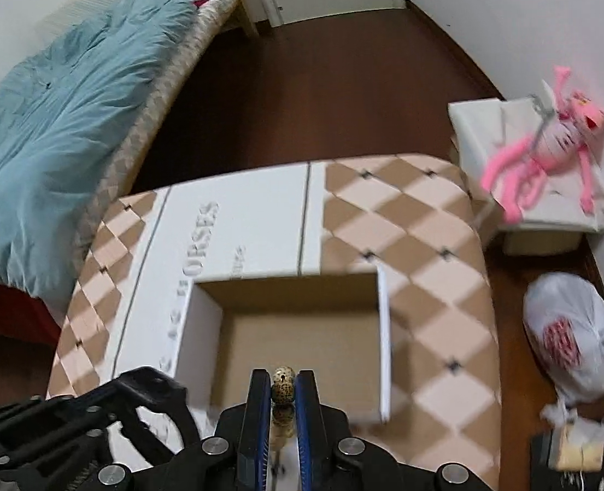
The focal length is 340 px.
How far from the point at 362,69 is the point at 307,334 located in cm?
146.7

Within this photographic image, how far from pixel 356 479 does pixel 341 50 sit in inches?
74.89

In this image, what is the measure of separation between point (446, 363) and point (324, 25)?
223.3cm

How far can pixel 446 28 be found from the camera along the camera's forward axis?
1.376 m

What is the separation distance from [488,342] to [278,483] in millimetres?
240

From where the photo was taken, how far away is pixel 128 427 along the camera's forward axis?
0.161m

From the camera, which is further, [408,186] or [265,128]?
[265,128]

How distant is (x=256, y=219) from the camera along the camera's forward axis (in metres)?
0.428

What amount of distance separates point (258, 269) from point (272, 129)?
103.6 centimetres

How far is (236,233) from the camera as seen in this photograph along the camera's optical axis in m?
0.424

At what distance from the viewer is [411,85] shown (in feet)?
4.234

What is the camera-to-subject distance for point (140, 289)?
0.413 meters

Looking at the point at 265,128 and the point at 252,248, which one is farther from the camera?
the point at 265,128

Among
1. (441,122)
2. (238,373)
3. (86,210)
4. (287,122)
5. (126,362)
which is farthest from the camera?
(287,122)

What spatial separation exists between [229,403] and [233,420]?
24.6cm

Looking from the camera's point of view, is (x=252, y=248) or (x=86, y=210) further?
(x=86, y=210)

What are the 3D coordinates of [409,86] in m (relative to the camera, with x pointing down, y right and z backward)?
(-0.692, 0.459, -1.286)

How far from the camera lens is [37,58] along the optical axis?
1.356 m

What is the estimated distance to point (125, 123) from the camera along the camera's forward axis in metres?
0.666

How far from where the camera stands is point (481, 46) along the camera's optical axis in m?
1.063

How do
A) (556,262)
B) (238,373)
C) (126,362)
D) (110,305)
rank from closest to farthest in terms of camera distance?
(238,373)
(126,362)
(110,305)
(556,262)

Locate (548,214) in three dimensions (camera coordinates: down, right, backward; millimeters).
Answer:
(-90, 545, -600)

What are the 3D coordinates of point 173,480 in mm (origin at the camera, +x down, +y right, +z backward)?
(50, -28, -56)
